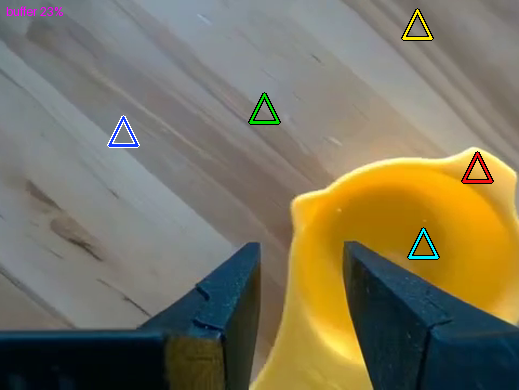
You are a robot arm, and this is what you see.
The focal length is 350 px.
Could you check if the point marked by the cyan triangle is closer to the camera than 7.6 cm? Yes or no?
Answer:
No
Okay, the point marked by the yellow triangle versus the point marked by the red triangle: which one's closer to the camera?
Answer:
The point marked by the red triangle sits closer.
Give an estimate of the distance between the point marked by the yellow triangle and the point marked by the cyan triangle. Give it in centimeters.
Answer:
Around 8 cm.
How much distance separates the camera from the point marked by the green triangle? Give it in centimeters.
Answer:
Estimated at 15 cm.
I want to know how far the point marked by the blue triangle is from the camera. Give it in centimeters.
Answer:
I'd say 16 cm.
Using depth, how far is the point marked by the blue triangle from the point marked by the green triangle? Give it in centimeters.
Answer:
Estimated: 6 cm.
